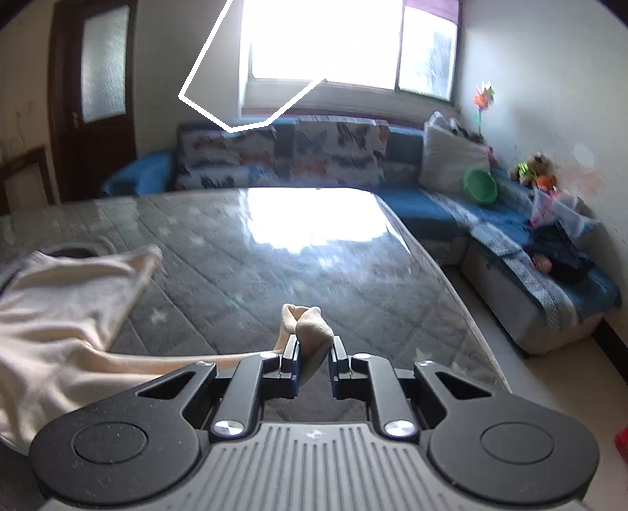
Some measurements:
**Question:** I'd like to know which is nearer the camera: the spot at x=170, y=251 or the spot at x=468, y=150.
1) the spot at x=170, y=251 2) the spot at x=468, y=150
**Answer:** 1

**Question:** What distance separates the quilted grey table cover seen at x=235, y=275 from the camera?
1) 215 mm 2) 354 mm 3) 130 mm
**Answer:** 2

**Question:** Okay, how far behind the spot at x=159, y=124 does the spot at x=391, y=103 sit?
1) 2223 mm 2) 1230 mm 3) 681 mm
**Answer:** 3

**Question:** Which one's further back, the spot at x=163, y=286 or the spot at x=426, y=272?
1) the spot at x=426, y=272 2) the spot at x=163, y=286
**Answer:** 1

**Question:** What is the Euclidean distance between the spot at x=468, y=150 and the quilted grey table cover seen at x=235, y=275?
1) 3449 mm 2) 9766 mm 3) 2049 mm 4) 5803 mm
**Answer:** 3

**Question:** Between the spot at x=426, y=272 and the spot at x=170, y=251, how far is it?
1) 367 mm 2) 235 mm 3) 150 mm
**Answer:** 1

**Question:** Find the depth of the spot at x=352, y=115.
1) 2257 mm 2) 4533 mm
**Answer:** 1

